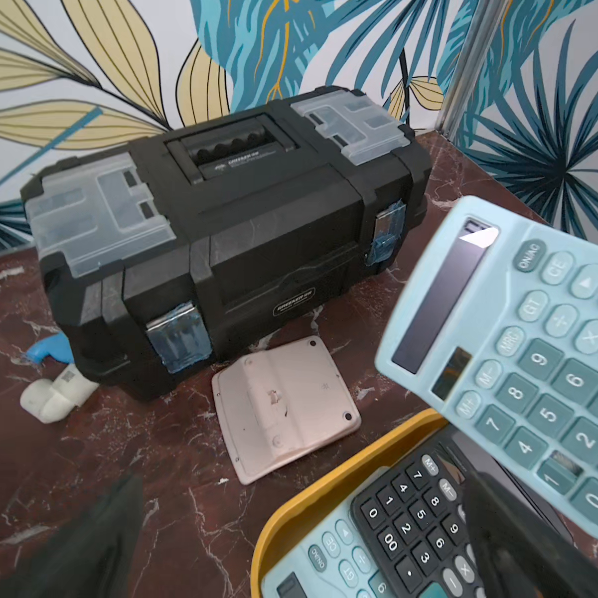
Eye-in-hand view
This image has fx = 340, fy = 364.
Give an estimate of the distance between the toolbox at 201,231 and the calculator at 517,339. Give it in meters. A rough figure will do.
0.24 meters
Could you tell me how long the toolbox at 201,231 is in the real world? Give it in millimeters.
377 millimeters
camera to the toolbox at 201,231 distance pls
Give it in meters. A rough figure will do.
0.28 meters
